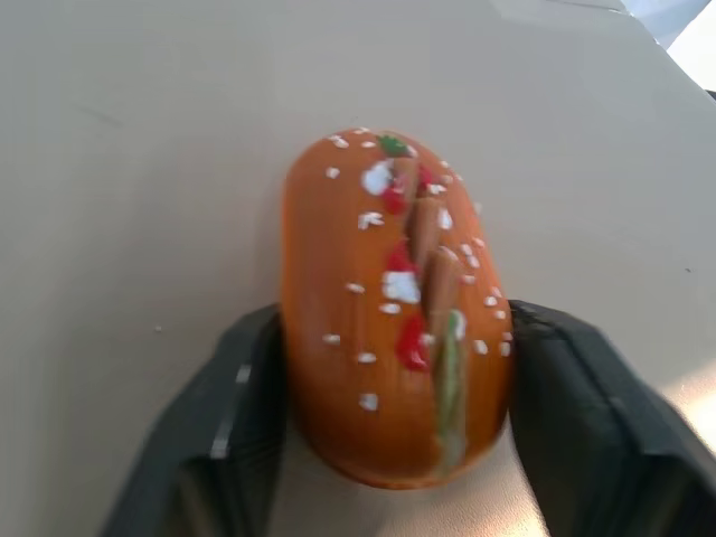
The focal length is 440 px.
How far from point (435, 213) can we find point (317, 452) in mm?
50

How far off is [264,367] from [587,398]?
0.168 ft

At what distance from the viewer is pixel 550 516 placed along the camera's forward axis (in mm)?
72

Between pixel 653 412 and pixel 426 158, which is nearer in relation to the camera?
pixel 653 412

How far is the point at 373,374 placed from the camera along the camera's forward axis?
0.07 meters

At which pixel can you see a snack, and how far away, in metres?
(394, 303), 0.074 metres

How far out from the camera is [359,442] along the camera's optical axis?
71 mm

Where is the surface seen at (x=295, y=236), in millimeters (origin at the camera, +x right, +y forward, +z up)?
(-11, 87, 6)

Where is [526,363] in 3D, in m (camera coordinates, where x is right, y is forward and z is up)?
(0.032, 0.080, -0.017)

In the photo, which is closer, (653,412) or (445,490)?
(653,412)

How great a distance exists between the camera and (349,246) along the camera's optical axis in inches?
3.10

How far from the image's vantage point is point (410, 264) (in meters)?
0.08

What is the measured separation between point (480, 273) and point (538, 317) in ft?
0.05

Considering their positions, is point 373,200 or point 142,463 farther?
point 373,200

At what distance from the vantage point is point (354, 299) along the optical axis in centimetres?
7.4

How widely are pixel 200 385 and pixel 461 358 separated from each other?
0.04 metres

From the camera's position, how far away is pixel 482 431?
0.251ft

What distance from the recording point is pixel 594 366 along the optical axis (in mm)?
68
